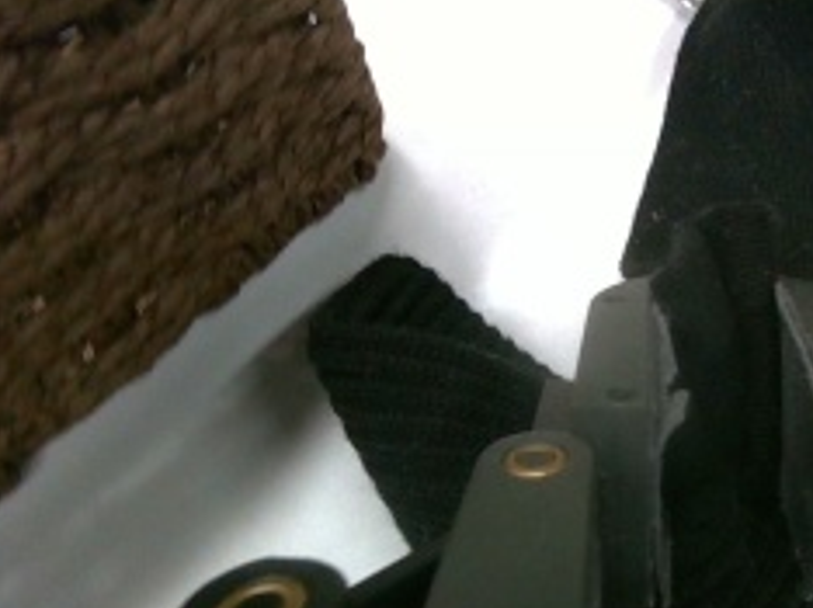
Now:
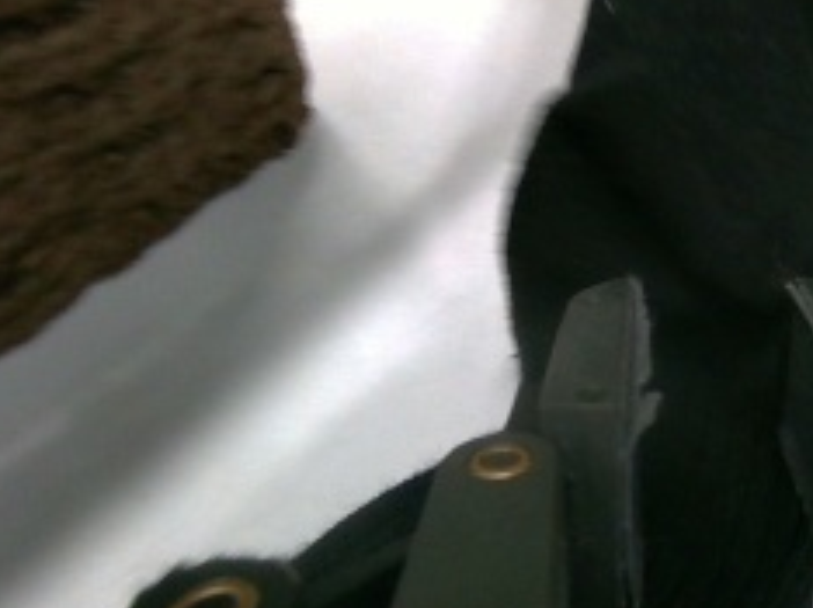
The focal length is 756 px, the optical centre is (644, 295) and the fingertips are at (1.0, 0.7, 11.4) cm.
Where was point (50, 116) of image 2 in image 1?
[159, 174]
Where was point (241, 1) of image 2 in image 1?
[322, 53]
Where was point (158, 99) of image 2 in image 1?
[250, 149]
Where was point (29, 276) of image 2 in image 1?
[141, 318]
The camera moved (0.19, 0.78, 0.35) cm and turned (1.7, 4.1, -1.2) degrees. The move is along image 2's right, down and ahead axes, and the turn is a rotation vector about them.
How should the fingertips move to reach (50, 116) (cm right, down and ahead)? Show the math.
Match in image 1: (159, 174)
Lens distortion: small
Without the rotation = (159, 174) rotated by (-1.7, -4.1, 1.2) degrees = (84, 180)
Disparity in y = 180 - 116 = 64 px
Pixels from centre = 180 - 295 = -115 px
Depth = (focal length * move down - pixels from centre * move ahead) / disparity = (756 * 0.78 - (-115) * 0.35) / 64 = (589.68 - (-40.25)) / 64 = 629.93 / 64 = 9.8 cm
Right of the camera = (x - centre x) * depth / focal length = (50 - 644) * 9.8 / 756 = -7.7 cm
Down from the camera = (y - centre y) * depth / focal length = (116 - 295) * 9.8 / 756 = -2.3 cm
Offset = (right, down, depth) - fingertips = (-7.7, -2.3, 9.8) - (1.0, 0.7, 11.4) = (-8.7, -3.0, -1.6) cm
Between the fingers? no
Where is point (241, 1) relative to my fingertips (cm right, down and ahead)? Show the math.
Match in image 1: (322, 53)
Lens distortion: small
Without the rotation = (322, 53) rotated by (-1.7, -4.1, 1.2) degrees = (264, 62)
Disparity in y = 62 - 1 = 61 px
Pixels from centre = 62 - 295 = -233 px
Depth = (focal length * move down - pixels from centre * move ahead) / disparity = (756 * 0.78 - (-233) * 0.35) / 61 = (589.68 - (-81.55)) / 61 = 671.23 / 61 = 11.0 cm
Right of the camera = (x - centre x) * depth / focal length = (241 - 644) * 11.0 / 756 = -5.9 cm
Down from the camera = (y - centre y) * depth / focal length = (1 - 295) * 11.0 / 756 = -4.3 cm
Offset = (right, down, depth) - fingertips = (-5.9, -4.3, 11.0) - (1.0, 0.7, 11.4) = (-6.9, -5.0, -0.4) cm
Between the fingers? no
